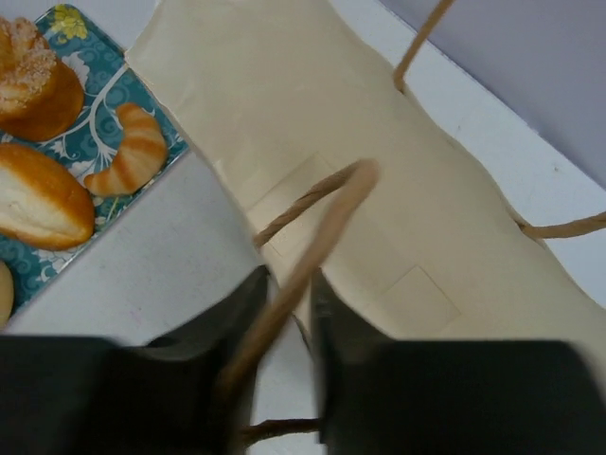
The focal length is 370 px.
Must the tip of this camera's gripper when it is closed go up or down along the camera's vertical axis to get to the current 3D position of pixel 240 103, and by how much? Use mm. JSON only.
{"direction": "up", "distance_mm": 86}

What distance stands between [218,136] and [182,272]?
0.271m

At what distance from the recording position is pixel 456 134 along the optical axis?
1.554 ft

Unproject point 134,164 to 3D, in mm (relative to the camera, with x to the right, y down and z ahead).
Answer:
(-188, -76, 412)

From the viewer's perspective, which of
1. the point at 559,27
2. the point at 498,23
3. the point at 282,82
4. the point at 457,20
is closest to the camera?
the point at 282,82

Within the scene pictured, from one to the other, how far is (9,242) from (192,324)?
0.465 m

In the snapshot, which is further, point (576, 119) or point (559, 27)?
point (576, 119)

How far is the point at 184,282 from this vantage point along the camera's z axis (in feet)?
1.416

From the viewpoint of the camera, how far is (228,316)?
0.304 feet

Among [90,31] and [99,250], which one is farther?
[90,31]

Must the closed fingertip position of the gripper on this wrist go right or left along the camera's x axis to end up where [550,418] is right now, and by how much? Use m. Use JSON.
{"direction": "right", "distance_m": 0.026}

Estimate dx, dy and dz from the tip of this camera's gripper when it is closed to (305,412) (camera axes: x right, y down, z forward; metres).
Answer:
(0.009, 0.183, 0.261)

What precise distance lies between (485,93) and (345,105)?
38.0cm

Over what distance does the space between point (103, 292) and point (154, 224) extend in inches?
3.82

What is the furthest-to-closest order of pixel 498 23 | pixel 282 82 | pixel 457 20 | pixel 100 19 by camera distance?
pixel 100 19
pixel 457 20
pixel 498 23
pixel 282 82

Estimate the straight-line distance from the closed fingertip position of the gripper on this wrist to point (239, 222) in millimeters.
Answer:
306

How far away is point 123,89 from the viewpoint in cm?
46.7

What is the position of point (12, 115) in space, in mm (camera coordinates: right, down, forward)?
(-307, -124, 387)

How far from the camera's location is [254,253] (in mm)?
439

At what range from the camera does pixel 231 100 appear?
0.654ft

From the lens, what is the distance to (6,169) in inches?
14.96

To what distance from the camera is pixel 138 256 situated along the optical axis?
43.5cm

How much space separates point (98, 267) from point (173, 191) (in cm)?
12.4

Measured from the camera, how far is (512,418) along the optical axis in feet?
0.097

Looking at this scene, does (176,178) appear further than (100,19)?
No

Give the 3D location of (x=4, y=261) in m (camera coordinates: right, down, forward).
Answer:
(-0.347, 0.033, 0.425)

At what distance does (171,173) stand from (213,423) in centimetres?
42.9
